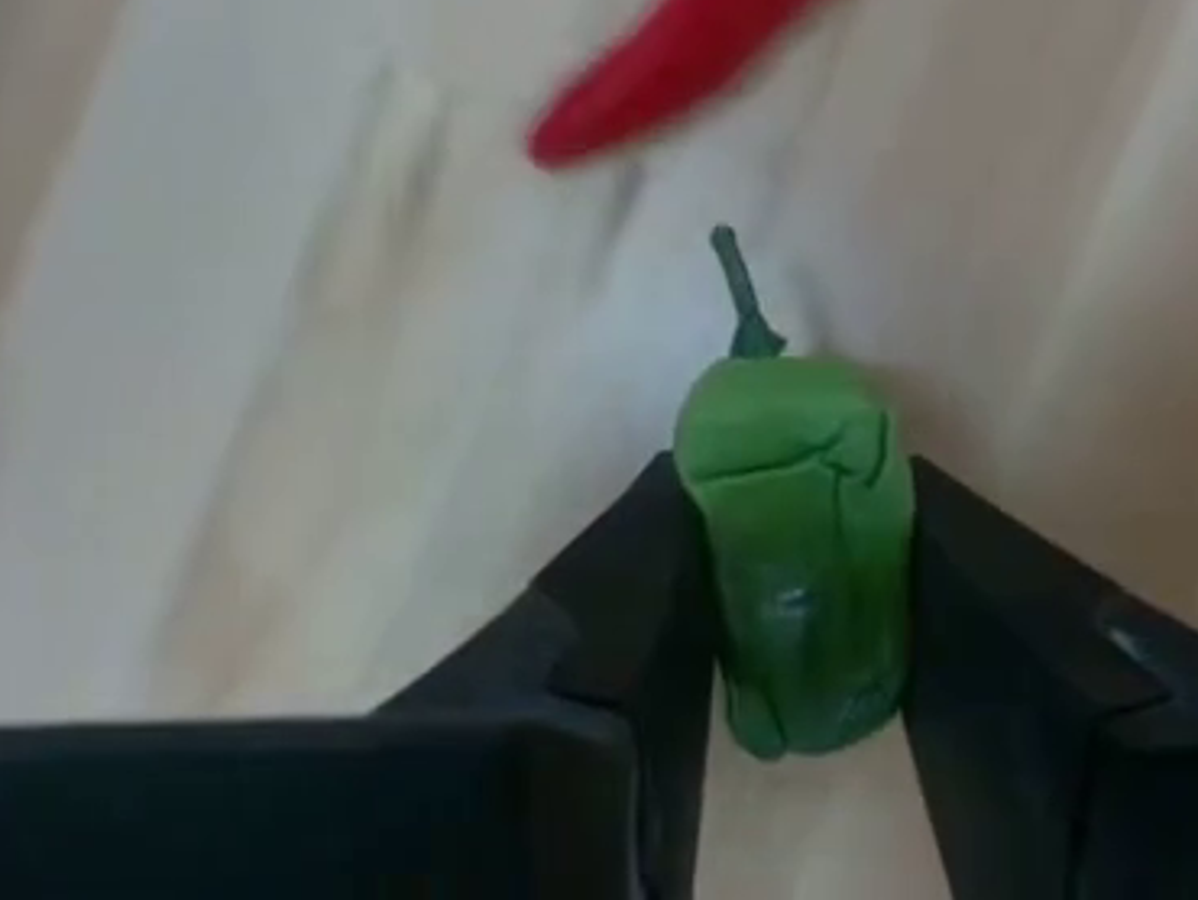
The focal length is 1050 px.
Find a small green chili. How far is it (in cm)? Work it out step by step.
Location: (788, 555)
Opposite edges: (696, 506), (908, 462)
Apparent size = sqrt((908 - 696)^2 + (506 - 462)^2) = 217 px
Real size: about 1.9 cm
Depth = focal length * real size / apparent size = 1050 * 1.9 / 217 = 9.2 cm
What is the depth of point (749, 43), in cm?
11.9
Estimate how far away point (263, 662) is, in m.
0.135
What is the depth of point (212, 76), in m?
0.142
